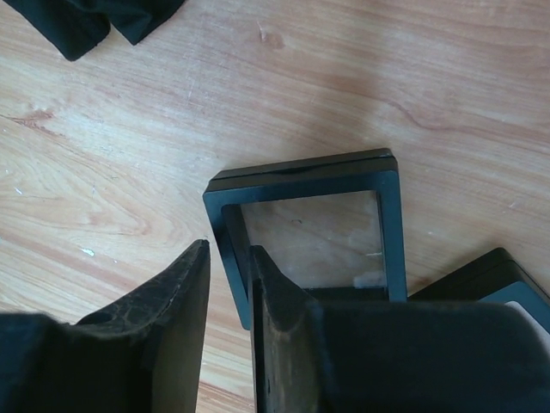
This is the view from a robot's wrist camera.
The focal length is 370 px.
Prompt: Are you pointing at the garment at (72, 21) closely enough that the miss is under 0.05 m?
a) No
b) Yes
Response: a)

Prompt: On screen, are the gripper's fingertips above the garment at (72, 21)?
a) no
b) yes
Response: a)

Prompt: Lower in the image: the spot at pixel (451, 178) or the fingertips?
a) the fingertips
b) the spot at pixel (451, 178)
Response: a)

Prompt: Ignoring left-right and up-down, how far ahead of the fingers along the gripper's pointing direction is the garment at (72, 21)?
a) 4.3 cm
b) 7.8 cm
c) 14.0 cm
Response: a)

